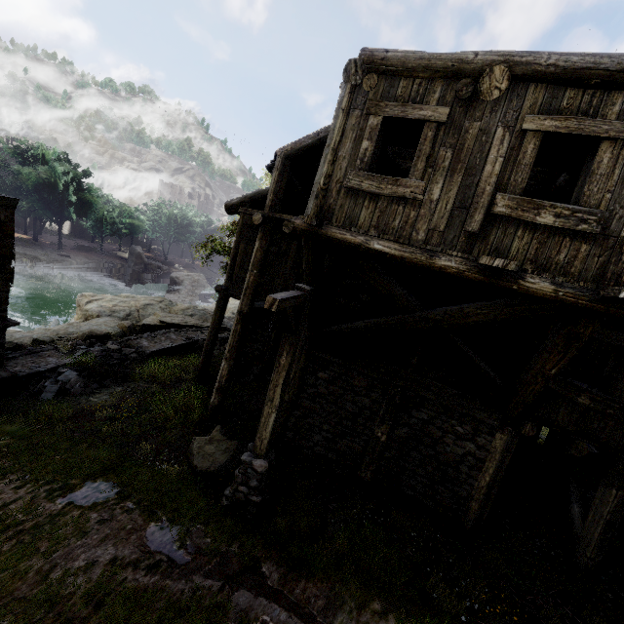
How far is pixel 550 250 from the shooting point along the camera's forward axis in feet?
14.7

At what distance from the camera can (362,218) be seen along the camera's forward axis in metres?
5.43

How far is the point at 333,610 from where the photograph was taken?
4.73 m

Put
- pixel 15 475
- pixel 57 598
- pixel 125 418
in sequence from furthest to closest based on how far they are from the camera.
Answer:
pixel 125 418 → pixel 15 475 → pixel 57 598

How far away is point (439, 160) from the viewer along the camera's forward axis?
4.92 meters

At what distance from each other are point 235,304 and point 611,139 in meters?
30.9

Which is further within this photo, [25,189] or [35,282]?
[25,189]

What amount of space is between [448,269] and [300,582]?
5557 mm

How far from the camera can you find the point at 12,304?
25.4 meters

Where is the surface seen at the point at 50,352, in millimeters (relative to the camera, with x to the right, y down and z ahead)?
(-10882, 1682, 12969)

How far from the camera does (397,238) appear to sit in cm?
512

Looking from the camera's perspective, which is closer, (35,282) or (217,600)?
(217,600)

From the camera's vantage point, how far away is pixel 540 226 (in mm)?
4516

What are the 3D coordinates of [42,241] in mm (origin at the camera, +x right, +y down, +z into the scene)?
(-38235, -10025, 44250)

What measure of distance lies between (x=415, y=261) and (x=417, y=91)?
9.02 ft

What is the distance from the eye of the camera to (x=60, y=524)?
5.23 m

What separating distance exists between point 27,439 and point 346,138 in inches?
377

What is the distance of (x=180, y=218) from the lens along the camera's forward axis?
60250 mm

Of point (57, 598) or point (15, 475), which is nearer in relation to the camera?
point (57, 598)

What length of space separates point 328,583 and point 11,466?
655 centimetres

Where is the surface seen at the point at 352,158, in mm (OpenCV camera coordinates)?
(706, -2678, 5441)

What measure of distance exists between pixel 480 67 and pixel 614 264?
3.41 metres

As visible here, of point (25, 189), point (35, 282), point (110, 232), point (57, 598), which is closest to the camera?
point (57, 598)
